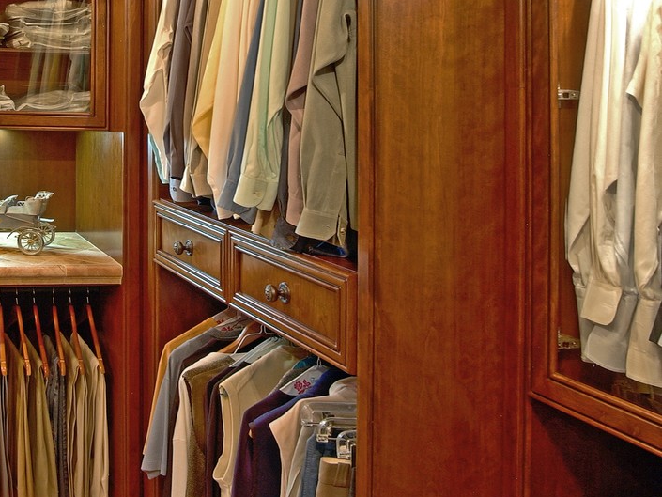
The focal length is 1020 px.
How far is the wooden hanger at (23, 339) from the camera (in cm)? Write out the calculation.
Opposite edges: (17, 303), (28, 377)
Real span ≈ 24.8 cm
Span in the image = √((28 − 17)² + (377 − 303)²) = 75 px
Distance = focal length × real span / span in the image = 1020 × 24.8 / 75 = 337.3 cm
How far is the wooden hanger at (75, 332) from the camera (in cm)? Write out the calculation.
Opposite edges: (69, 296), (81, 371)
Real span ≈ 26.2 cm
Span in the image = √((81 − 69)² + (371 − 296)²) = 76 px
Distance = focal length × real span / span in the image = 1020 × 26.2 / 76 = 351.6 cm
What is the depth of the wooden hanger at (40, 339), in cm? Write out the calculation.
Opposite edges: (33, 298), (47, 377)
Real span ≈ 26.6 cm
Span in the image = √((47 − 33)² + (377 − 298)²) = 80 px
Distance = focal length × real span / span in the image = 1020 × 26.6 / 80 = 339.1 cm
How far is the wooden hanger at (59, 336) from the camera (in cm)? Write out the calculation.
Opposite edges: (53, 296), (63, 376)
Real span ≈ 26.8 cm
Span in the image = √((63 − 53)² + (376 − 296)²) = 81 px
Distance = focal length × real span / span in the image = 1020 × 26.8 / 81 = 337.5 cm
